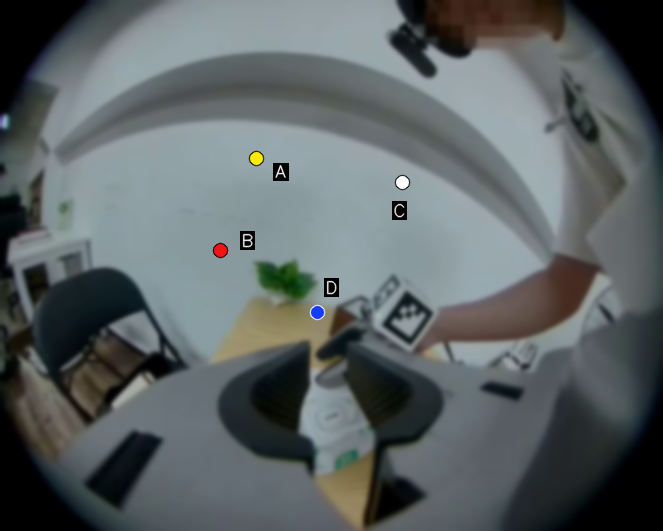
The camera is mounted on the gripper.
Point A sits 0.430 meters from the camera.
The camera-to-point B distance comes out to 0.496 meters.
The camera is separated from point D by 0.530 meters.
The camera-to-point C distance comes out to 0.495 meters.
